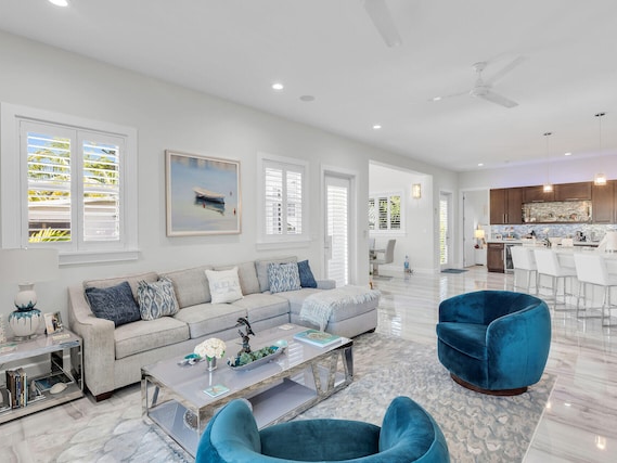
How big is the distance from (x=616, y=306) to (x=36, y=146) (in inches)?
286

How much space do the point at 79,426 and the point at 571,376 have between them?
4.01 metres

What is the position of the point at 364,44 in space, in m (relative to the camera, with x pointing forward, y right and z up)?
(3.15, 0.51, 1.68)

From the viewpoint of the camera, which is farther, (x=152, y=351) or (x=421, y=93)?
(x=421, y=93)

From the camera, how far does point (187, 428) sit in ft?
7.64

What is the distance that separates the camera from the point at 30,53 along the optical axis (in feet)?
10.4

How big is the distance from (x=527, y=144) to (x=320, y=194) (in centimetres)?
447

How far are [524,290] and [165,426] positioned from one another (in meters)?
6.86

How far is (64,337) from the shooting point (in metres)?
2.86

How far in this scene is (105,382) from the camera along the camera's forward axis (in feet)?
9.25

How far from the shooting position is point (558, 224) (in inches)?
355

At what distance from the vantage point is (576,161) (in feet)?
27.9

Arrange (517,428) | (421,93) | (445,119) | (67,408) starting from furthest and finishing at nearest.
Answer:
(445,119), (421,93), (67,408), (517,428)

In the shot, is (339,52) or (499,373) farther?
(339,52)

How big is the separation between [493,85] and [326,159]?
2767 millimetres

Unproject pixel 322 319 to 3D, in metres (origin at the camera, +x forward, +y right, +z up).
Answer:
(3.77, 0.16, -0.94)

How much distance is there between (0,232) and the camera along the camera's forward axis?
9.86 feet

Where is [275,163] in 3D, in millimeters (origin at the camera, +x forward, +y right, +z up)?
(5206, -472, 1005)

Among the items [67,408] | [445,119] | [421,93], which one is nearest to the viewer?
[67,408]

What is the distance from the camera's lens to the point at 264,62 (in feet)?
11.5

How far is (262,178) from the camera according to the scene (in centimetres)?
501

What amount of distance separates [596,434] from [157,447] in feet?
9.25

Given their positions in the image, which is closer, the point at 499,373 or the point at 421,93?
the point at 499,373
